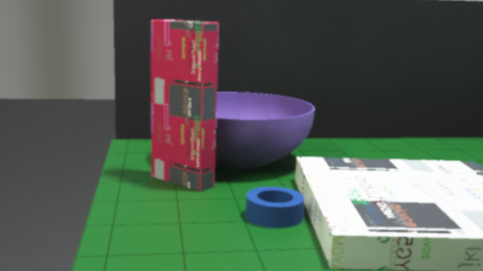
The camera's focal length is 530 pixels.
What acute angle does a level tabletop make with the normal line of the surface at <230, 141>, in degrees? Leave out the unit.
19
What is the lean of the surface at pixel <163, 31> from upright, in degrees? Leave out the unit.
0
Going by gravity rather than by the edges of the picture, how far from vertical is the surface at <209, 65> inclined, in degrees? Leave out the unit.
0
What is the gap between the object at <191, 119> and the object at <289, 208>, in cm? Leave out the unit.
6
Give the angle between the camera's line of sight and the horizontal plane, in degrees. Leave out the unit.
14
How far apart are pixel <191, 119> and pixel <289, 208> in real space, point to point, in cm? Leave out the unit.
14
